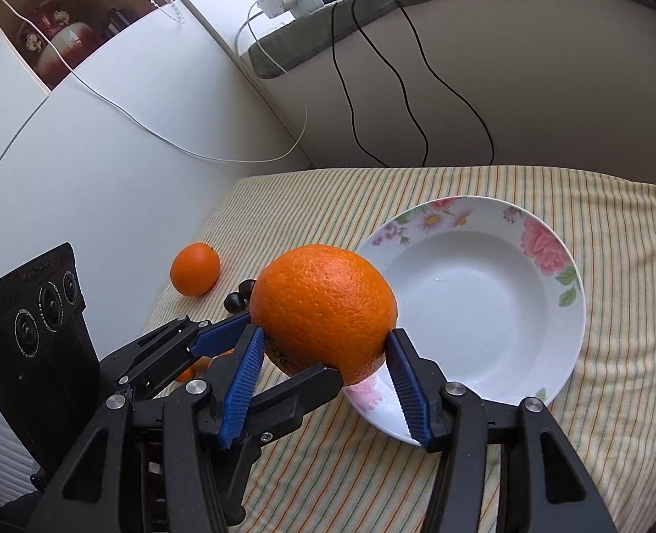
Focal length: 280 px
The spot at 469,269 or the spot at 137,171: which one is farther away from the camera?
Answer:
the spot at 137,171
Roughly how much farther back than the spot at 413,219 is the spot at 408,43?
Answer:
approx. 5.8 centimeters
Which one's nearer, the spot at 208,100 or the spot at 341,253?
Answer:
the spot at 341,253
I'd like the distance from the camera to the spot at 198,419.
Answer:
approx. 6.3 centimeters
Quick check: how far is the spot at 413,219 from the spot at 198,419?
Answer:
approx. 20.6 centimeters
How far do you reckon the spot at 208,100 is from the spot at 341,253?
Answer:
approx. 49.8 centimeters
Tell me how far it is between the spot at 469,269 and the spot at 137,171.
Answer:
approx. 48.8 centimeters
